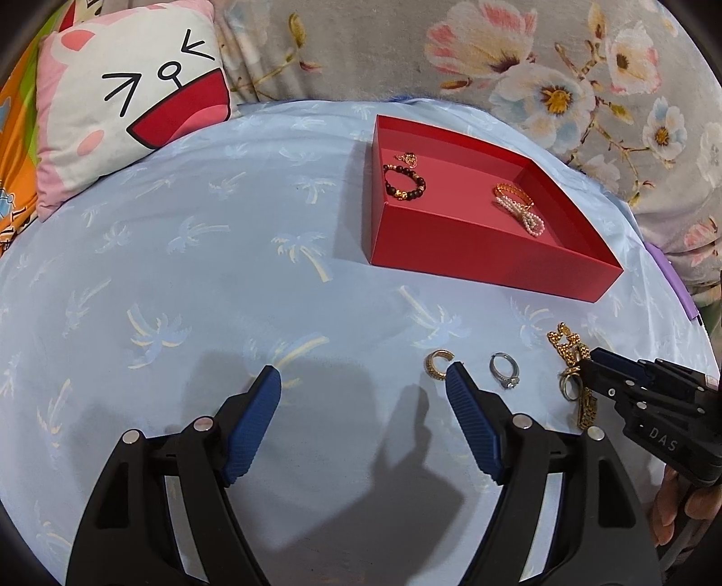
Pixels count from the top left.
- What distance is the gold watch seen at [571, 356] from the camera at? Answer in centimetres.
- Its depth is about 15.9 centimetres.
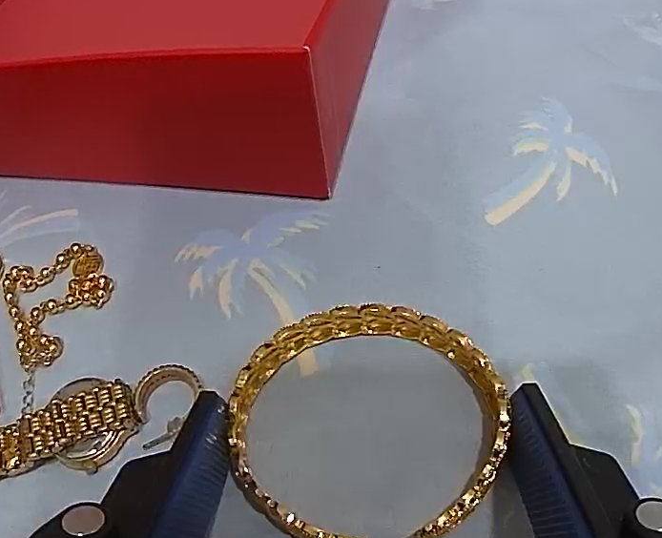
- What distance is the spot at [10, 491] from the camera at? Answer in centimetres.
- Its depth is about 12.0 centimetres.
